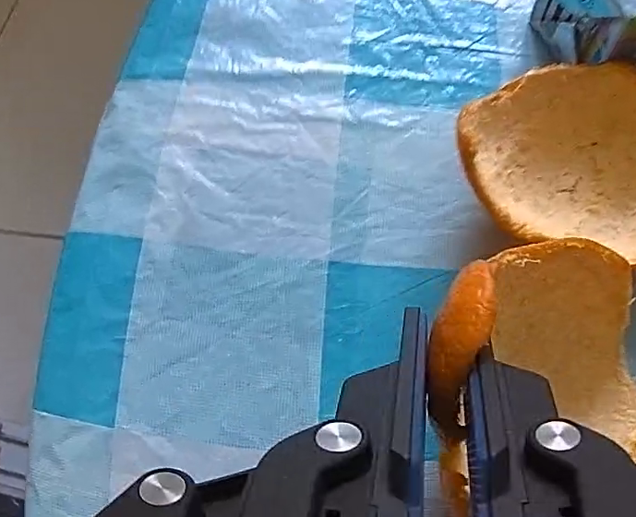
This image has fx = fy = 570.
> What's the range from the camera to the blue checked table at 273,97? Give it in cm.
Roughly 18.1cm from the viewpoint.
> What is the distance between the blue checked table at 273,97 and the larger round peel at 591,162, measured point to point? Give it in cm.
approx 10.2cm
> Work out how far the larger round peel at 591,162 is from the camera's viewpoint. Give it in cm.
Roughly 15.2cm from the viewpoint.
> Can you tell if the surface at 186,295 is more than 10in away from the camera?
No.
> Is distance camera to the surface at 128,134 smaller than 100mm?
No.
